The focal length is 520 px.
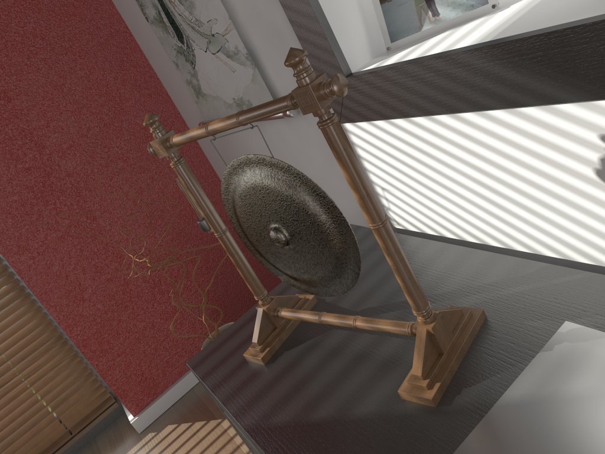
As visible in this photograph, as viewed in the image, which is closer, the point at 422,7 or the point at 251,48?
the point at 422,7

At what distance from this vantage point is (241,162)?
2.65 ft

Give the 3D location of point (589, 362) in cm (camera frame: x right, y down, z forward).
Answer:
(36, 17, 66)

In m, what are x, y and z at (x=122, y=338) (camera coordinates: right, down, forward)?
(-0.72, 0.44, 2.08)

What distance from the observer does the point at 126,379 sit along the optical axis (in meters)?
2.11

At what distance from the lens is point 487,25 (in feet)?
2.71

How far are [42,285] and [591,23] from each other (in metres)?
1.89

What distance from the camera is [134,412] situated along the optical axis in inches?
84.2

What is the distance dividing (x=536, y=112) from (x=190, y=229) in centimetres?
163

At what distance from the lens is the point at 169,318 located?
2.17 meters

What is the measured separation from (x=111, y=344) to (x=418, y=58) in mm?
1695

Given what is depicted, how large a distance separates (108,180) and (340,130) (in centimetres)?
156

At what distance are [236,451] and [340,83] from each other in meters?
1.52

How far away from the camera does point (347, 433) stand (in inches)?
30.3

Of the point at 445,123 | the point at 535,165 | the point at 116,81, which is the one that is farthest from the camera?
the point at 116,81

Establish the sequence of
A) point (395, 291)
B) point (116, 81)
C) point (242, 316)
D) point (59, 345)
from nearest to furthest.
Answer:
point (395, 291) → point (242, 316) → point (116, 81) → point (59, 345)

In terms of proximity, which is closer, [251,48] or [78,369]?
[251,48]

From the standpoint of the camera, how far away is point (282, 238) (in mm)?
822

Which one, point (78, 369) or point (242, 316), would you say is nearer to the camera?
point (242, 316)

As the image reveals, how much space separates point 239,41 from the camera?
4.27ft

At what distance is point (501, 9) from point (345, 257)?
49cm

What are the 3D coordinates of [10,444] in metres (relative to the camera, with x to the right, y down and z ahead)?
(-1.15, 0.86, 2.07)

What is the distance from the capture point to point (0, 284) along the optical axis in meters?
2.01
